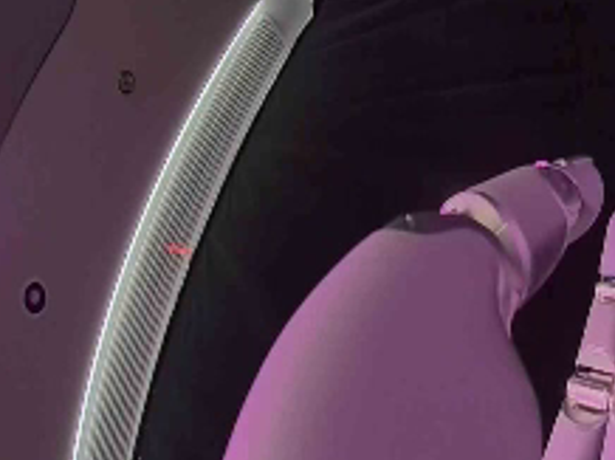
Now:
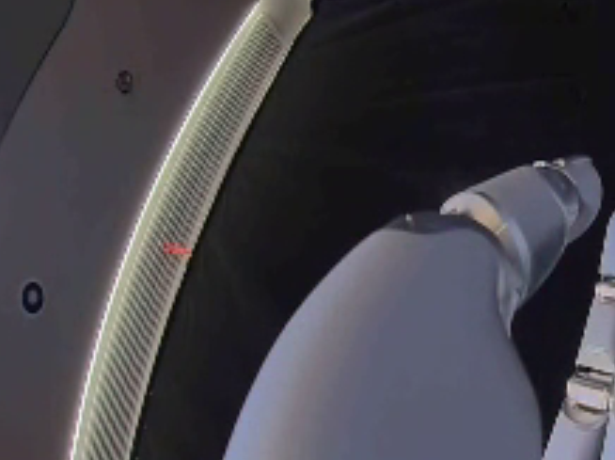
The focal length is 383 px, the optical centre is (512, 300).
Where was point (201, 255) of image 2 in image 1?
[203, 255]
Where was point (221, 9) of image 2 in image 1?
[223, 10]
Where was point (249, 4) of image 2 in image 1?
[251, 4]
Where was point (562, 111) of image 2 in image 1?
[564, 111]
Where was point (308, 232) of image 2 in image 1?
[310, 232]
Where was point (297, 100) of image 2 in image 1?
[298, 100]
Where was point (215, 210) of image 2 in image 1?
[217, 210]
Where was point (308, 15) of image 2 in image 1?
[310, 15]
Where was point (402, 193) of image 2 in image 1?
[402, 193]
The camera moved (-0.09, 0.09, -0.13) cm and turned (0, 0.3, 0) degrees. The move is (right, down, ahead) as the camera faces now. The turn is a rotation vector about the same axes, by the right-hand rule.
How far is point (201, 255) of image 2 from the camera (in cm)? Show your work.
In image 1: (203, 255)
Lens distortion: too large to triangulate
Estimated depth ≈ 112.0 cm
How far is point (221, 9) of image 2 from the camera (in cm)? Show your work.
In image 1: (223, 10)
Lens distortion: too large to triangulate
Estimated depth ≈ 117.4 cm
